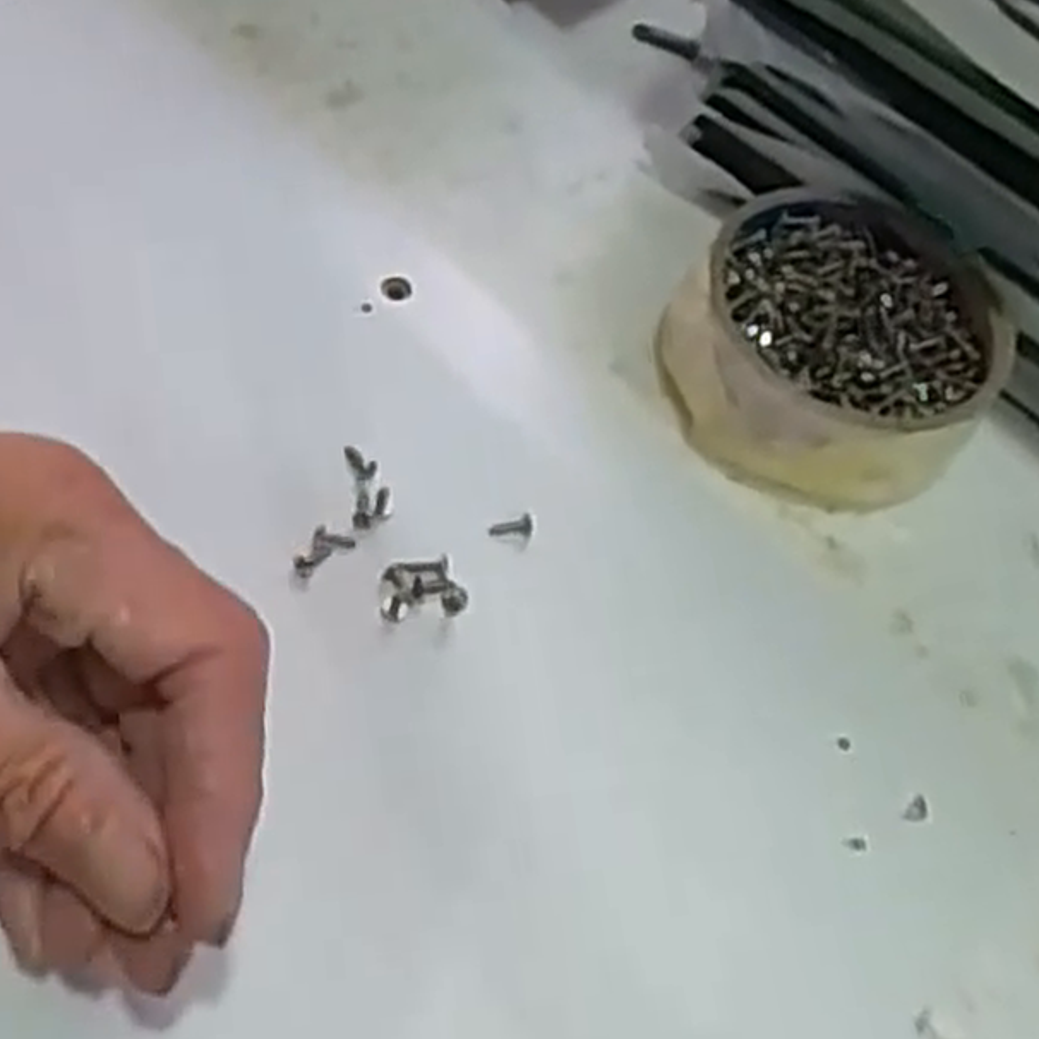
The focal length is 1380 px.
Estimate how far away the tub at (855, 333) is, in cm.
38.0
